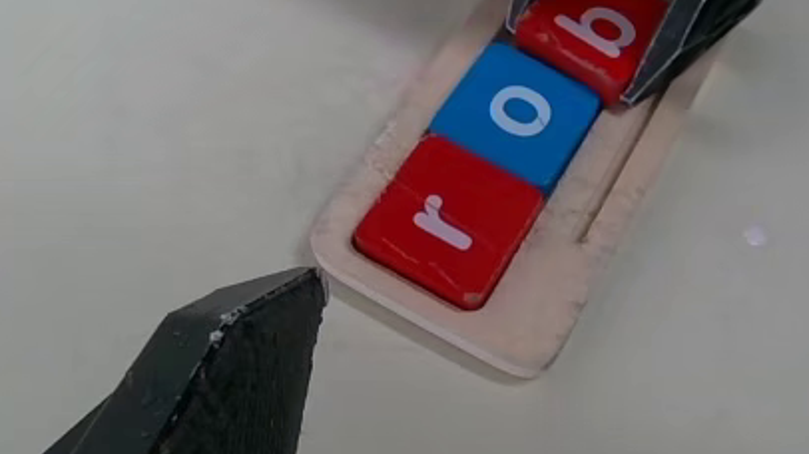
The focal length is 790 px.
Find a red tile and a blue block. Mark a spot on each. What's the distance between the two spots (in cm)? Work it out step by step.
Red tile: at (451, 222), depth ~ 17.4 cm
Blue block: at (513, 112), depth ~ 18.7 cm
Gap in the image plane ~ 3.0 cm
Depth gap = 18.7 - 17.4 = 1.3 cm
Distance = sqrt(gap in the image plane**2 + depth gap**2) = sqrt(3.0**2 + 1.3**2) = 3.3 cm
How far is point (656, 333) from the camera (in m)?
0.173
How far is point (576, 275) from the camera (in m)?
0.176
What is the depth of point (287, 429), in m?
0.087
